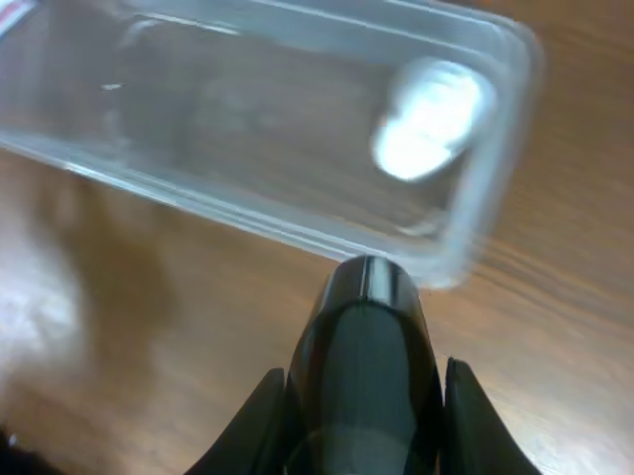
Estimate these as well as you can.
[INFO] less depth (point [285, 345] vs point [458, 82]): point [458, 82]
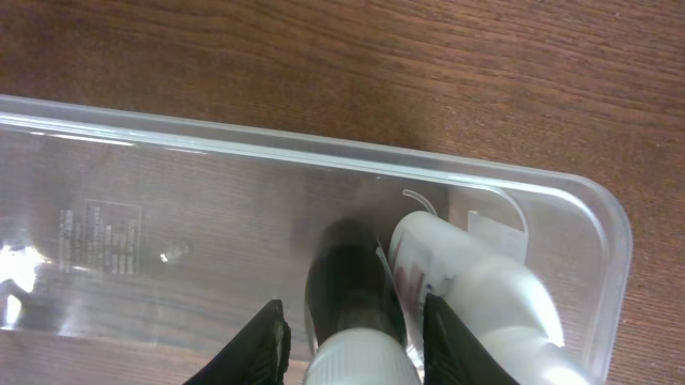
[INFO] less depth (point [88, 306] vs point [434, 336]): point [434, 336]
